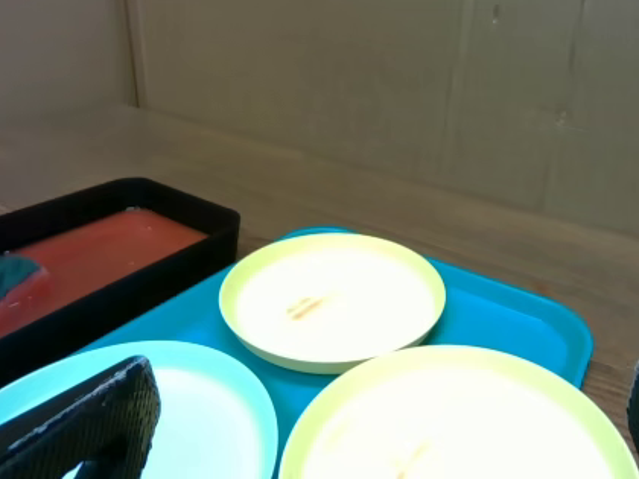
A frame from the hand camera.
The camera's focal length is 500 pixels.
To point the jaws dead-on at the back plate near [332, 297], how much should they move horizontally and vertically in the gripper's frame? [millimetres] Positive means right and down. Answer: [-52, 178]
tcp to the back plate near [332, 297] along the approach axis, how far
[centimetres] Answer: 28.1
